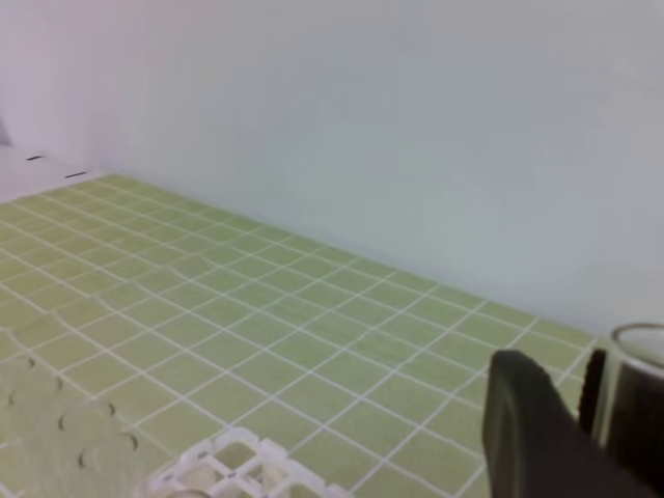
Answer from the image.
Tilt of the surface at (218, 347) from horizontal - 0°
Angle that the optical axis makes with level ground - 23°
